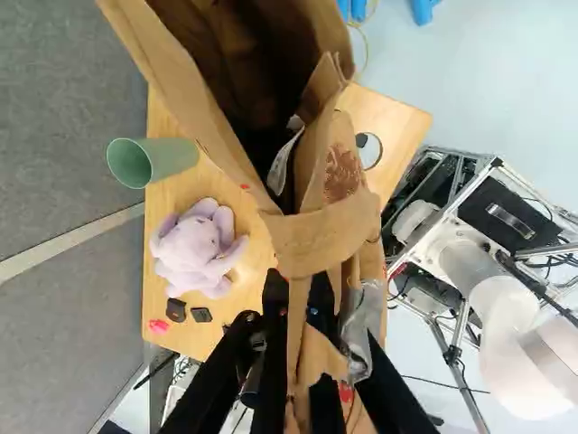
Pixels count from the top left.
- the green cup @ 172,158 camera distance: 43.1 centimeters
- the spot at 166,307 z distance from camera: 76.0 centimeters
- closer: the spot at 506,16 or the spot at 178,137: The spot at 178,137
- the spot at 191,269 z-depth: 46.7 centimeters
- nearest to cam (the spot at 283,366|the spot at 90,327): The spot at 283,366
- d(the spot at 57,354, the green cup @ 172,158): 62.3 centimeters
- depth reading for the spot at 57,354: 54.3 centimeters
